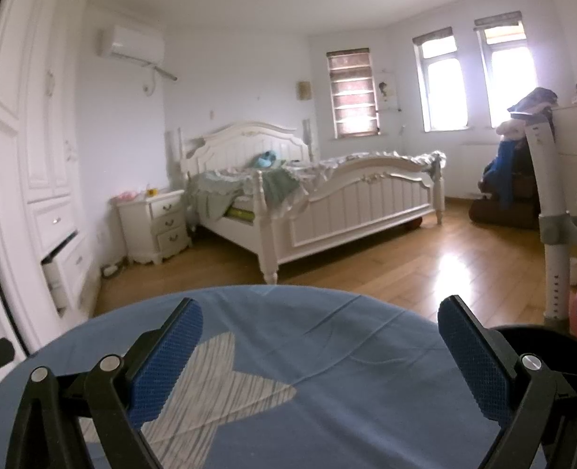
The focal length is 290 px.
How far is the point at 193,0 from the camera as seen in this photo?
227.8cm

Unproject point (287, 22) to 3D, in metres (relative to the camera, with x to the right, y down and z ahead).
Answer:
(-0.086, -2.885, 3.225)

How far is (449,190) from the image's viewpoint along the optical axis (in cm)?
334.0

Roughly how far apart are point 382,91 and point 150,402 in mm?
4465

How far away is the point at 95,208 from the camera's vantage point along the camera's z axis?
219.3cm

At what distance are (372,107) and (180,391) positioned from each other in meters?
4.378

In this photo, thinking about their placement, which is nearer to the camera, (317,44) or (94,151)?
(94,151)

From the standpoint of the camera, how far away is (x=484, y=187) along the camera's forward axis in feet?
7.700

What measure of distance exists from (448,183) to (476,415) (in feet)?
12.428

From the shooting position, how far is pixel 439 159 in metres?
2.457

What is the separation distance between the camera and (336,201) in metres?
1.901

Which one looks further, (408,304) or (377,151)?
(377,151)

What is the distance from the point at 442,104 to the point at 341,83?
1530mm

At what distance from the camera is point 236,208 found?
6.754ft

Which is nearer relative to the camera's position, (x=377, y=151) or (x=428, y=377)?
(x=428, y=377)

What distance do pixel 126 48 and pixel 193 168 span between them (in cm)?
163.2

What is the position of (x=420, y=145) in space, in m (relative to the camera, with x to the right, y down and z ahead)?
(1.792, -1.219, 3.563)

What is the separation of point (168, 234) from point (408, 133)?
3.344 m

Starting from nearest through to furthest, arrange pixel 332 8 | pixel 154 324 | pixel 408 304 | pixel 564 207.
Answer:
pixel 154 324 < pixel 564 207 < pixel 408 304 < pixel 332 8

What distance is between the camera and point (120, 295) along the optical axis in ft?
6.102

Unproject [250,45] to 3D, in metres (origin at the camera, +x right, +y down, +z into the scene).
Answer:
(-0.594, -2.577, 3.397)

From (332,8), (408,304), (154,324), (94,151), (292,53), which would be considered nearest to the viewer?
(154,324)

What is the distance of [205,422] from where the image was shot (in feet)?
0.685
